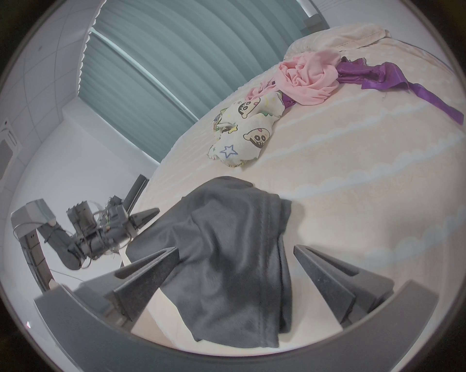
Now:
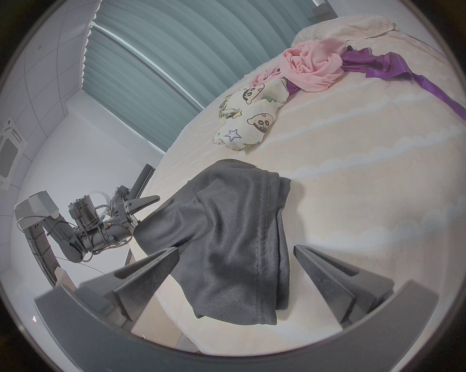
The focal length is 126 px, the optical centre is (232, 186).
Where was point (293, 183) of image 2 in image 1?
[293, 204]
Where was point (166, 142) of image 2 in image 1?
[160, 152]
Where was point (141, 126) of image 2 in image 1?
[135, 136]
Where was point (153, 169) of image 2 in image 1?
[146, 180]
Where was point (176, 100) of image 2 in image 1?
[171, 111]
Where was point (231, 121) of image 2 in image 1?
[227, 136]
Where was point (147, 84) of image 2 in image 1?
[142, 94]
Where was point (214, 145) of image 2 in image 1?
[209, 160]
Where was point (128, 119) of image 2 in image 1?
[123, 129]
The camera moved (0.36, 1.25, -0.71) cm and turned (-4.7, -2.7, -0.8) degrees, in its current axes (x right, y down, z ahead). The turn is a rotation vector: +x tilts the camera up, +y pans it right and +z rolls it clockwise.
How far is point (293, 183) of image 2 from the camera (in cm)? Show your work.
Same point in image 1: (293, 204)
Lens distortion: small
Without the rotation = (293, 204) rotated by (4.7, 2.7, 0.8) degrees = (300, 195)
Shift in y = 195 − 183 = 12 px
Pixels from centre = 195 − 186 = 9 px
Depth = (focal length × move down − pixels from centre × move ahead) / shift = (126 × 1.25 − 9 × (-0.71)) / 12 = (157.5 − (-6.39)) / 12 = 163.89 / 12 = 13.7 cm
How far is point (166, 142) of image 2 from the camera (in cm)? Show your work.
Same point in image 1: (160, 152)
Lens distortion: too large to triangulate
Depth by eye ≈ 230.8 cm
